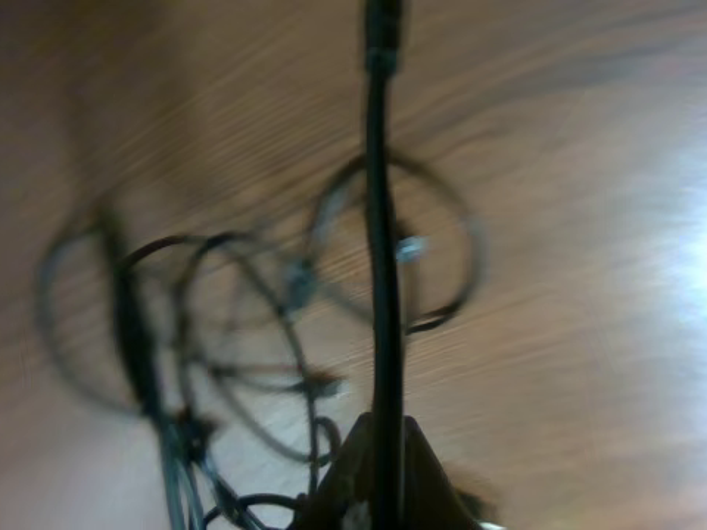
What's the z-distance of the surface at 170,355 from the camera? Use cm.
26.2 cm
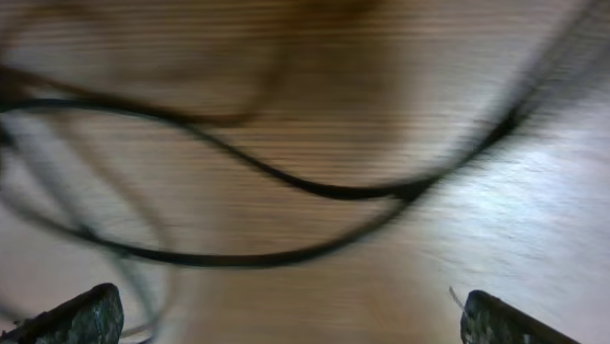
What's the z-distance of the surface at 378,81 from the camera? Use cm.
10.3 cm
